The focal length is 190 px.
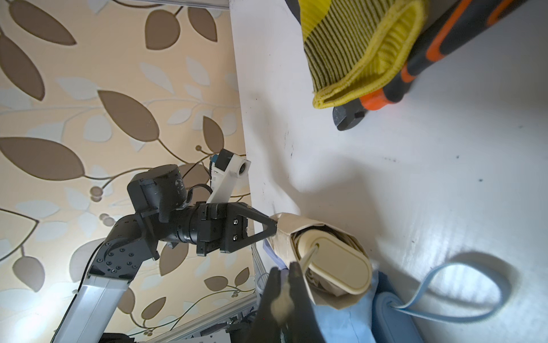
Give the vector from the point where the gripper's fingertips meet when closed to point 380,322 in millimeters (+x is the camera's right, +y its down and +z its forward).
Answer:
(71, 50, 39)

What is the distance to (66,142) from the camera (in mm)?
465

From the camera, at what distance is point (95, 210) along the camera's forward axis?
53.3 centimetres

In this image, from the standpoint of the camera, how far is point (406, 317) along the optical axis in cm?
13.7

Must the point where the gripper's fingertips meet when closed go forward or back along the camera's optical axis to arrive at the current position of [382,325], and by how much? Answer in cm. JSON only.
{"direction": "forward", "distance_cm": 3.7}

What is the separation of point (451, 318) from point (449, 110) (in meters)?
0.115

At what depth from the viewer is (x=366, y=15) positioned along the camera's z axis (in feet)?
0.318

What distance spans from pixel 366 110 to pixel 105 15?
1.961ft

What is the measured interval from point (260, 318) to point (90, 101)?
2.049 feet

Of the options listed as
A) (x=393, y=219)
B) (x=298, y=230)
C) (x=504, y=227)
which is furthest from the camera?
(x=298, y=230)

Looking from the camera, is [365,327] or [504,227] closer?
[504,227]

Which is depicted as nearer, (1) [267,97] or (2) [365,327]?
(2) [365,327]

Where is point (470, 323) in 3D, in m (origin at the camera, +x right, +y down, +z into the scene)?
(0.107, 0.081, 0.107)

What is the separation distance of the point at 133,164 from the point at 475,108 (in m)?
0.666

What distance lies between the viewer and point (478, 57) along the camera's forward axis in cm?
8.4

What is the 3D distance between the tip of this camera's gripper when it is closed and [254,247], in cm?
68.7

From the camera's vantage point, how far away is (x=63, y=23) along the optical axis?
1.327 ft

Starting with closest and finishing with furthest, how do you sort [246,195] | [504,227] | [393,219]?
[504,227]
[393,219]
[246,195]

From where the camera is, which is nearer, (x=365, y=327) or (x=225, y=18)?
(x=365, y=327)

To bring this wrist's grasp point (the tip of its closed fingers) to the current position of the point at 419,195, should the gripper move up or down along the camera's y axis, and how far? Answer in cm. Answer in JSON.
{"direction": "up", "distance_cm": 3.5}

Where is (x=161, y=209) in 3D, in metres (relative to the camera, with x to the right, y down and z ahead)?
(-0.182, 0.060, 0.299)

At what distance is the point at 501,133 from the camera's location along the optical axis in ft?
0.270

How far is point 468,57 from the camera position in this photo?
0.087m

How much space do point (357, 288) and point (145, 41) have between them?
0.620 metres

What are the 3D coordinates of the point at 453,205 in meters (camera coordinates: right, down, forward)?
(0.095, 0.019, 0.104)

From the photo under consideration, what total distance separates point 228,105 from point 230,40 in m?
0.162

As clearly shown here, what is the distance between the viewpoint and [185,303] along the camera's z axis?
2.456 ft
